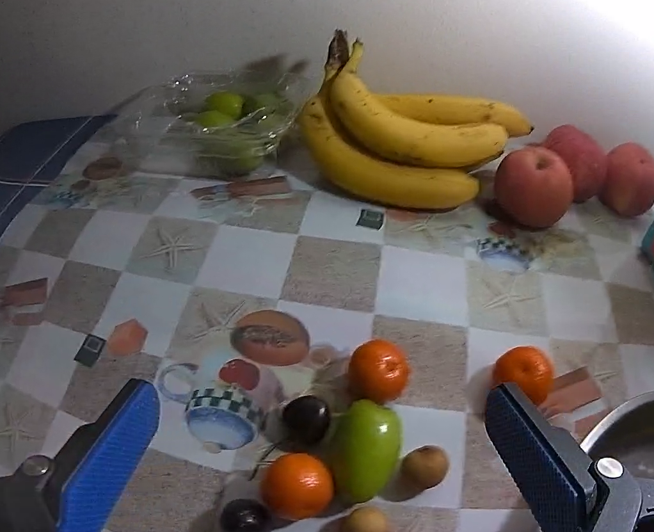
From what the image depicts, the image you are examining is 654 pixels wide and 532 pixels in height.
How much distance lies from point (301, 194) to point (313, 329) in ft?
0.455

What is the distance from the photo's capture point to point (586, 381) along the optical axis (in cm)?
22.9

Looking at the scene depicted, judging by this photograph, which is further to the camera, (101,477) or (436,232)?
(436,232)

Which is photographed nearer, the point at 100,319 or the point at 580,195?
the point at 100,319

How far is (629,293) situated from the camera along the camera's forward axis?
0.276m

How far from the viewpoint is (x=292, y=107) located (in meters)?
0.391

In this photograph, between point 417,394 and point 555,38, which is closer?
point 417,394

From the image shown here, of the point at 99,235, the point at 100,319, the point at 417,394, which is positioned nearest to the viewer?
the point at 417,394

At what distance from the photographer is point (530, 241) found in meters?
0.313

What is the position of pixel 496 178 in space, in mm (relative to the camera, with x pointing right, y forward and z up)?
(153, 326, 78)

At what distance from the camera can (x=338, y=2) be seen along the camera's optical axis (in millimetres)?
347

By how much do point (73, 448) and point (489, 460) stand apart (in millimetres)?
219

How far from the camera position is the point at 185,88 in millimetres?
418

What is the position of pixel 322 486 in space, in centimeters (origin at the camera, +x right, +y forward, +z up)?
(-0.2, 17.3, -10.9)

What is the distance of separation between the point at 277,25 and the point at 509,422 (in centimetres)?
43.1

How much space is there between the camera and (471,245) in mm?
308

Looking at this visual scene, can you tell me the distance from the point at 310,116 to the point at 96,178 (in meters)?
0.246

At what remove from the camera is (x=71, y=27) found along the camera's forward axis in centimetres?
38.2

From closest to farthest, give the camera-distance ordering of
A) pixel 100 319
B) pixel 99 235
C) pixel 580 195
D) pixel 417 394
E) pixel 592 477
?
pixel 592 477 < pixel 417 394 < pixel 100 319 < pixel 99 235 < pixel 580 195

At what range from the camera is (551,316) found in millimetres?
264

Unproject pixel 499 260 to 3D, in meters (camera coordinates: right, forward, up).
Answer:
(0.141, 0.299, 0.005)

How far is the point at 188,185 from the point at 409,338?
25.0cm

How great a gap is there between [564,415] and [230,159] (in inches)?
13.65
